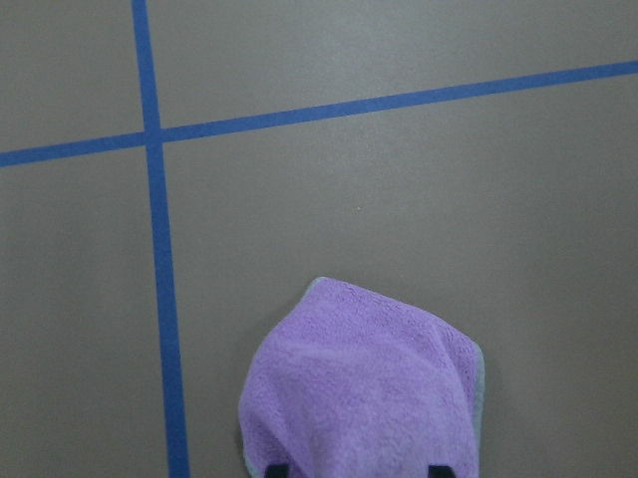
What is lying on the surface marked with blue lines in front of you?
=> A purple cloth
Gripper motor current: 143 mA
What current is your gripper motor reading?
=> My gripper motor current reads 143 mA.
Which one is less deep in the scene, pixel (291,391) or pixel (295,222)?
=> Pixel (291,391).
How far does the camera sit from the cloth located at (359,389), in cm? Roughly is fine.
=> 19 centimetres.
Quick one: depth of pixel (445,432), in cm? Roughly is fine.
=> 19 centimetres.
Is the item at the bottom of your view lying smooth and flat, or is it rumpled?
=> Rumpled
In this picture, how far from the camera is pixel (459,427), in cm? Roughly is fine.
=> 20 centimetres.
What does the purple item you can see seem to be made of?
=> Soft, fuzzy fabric
